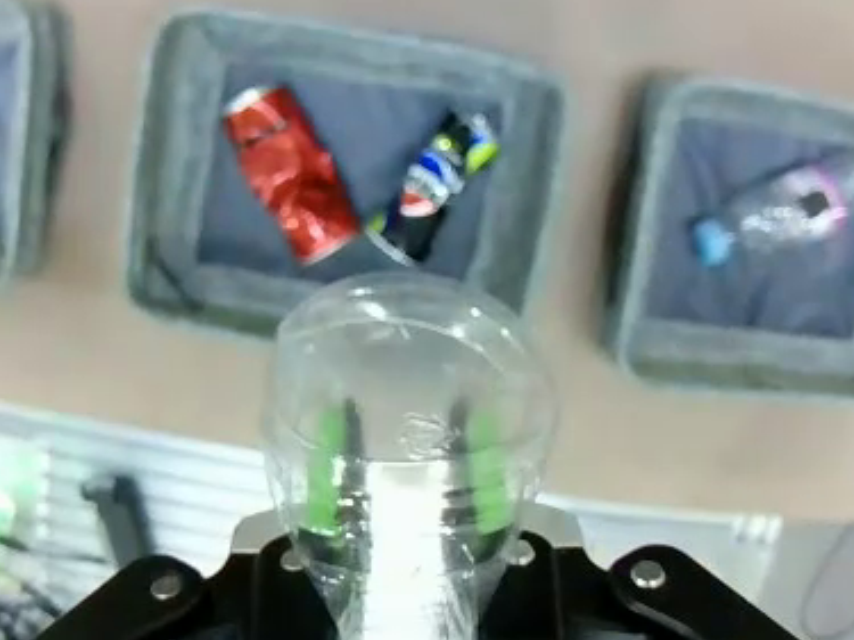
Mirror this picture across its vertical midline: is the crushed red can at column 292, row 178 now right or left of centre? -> right
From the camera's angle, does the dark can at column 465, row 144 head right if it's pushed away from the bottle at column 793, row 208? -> no
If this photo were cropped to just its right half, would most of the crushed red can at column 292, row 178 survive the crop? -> no
